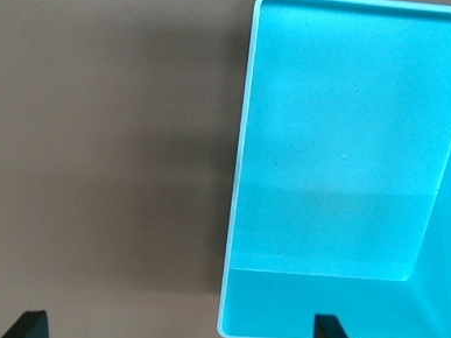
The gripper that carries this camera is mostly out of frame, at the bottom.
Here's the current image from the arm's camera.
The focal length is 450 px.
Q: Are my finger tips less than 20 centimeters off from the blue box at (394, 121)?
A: no
